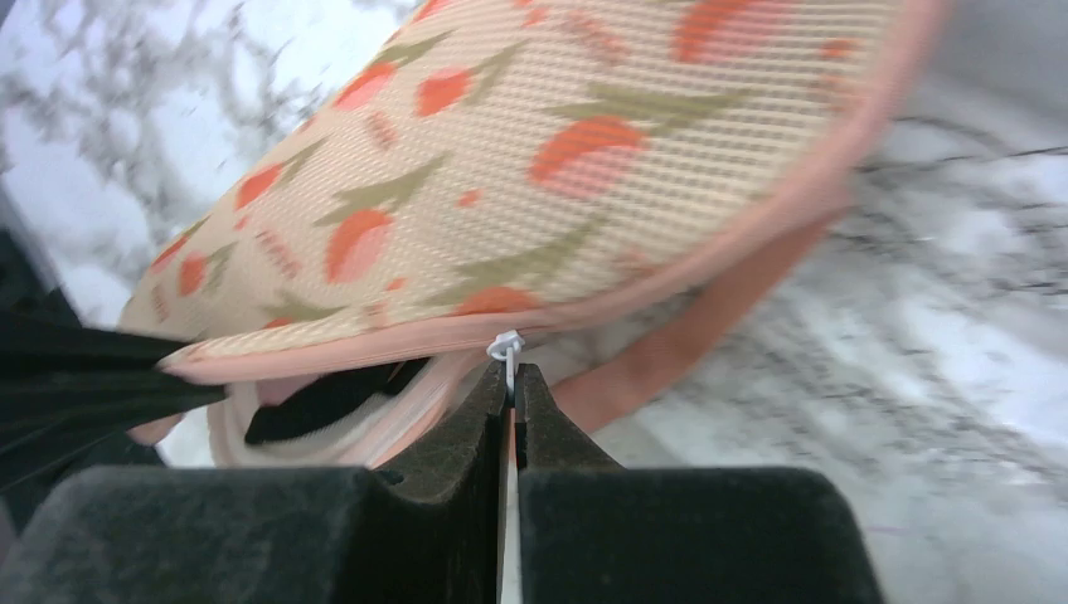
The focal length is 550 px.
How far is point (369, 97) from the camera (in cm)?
18.4
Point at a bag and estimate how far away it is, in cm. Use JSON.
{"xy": [576, 157], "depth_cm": 13.9}
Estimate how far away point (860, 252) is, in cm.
17.9
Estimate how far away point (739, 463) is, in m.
0.187
